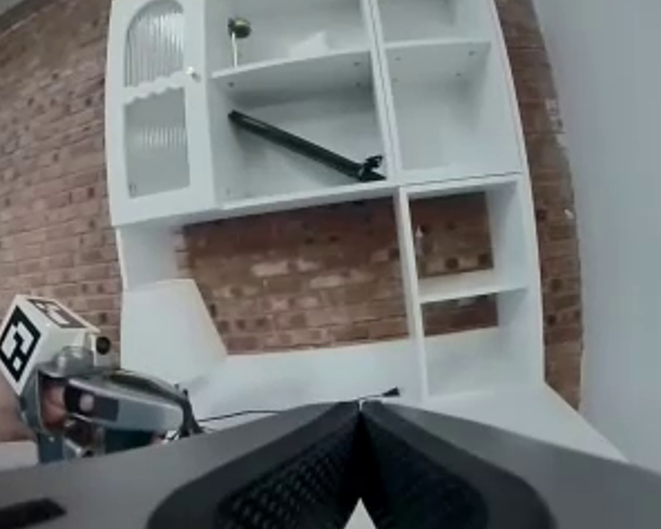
Input: In terms of distance from the camera, does the spot at pixel [81, 193] exceed the spot at pixel [483, 101]?
Output: yes
Input: Please compute the straight-line distance between the spot at pixel [179, 228] and the spot at pixel [81, 193]. [mm]
Output: approx. 471 mm
Input: Give the depth of the spot at pixel [494, 344] relative to the camera. [mm]
Output: approx. 903 mm
Input: which is deeper the spot at pixel [61, 369] or the spot at pixel [412, 282]
Output: the spot at pixel [412, 282]
Input: the camera and the spot at pixel [179, 228] more than 670 mm apart?
Output: yes
Input: From where this photo was taken, how far away is the spot at pixel [483, 121]? [mm]
Output: approx. 788 mm
